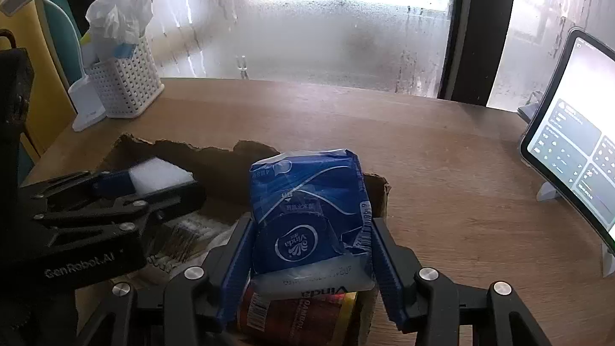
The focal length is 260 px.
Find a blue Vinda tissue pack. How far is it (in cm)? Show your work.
Location: (311, 205)
Endpoints: (257, 226), (371, 222)
Apparent size = sqrt((371 - 257)^2 + (226 - 222)^2) = 114 px
True size: about 5.0 cm
Distance from the camera = focal length * true size / apparent size = 260 * 5.0 / 114 = 11.4 cm
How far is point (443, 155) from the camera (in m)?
0.262
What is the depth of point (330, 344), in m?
0.106
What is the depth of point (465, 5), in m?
0.263
